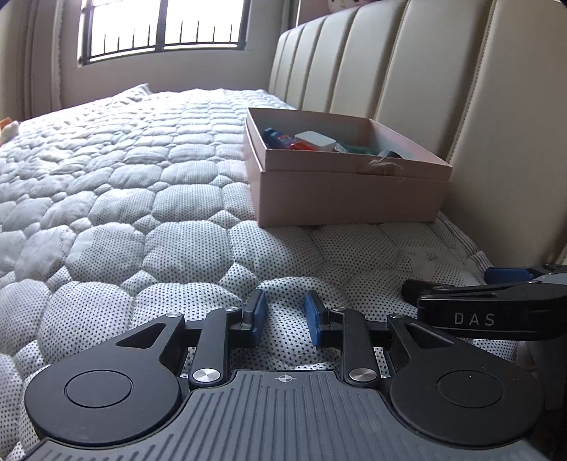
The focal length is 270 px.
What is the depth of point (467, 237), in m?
0.25
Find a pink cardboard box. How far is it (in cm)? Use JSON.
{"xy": [347, 193], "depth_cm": 22.5}
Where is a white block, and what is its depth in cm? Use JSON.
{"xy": [315, 140], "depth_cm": 30.4}
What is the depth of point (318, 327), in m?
0.10
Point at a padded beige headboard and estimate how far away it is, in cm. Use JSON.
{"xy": [442, 88], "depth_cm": 26.8}
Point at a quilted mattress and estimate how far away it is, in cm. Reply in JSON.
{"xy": [141, 184], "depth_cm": 27.2}
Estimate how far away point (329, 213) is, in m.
0.23
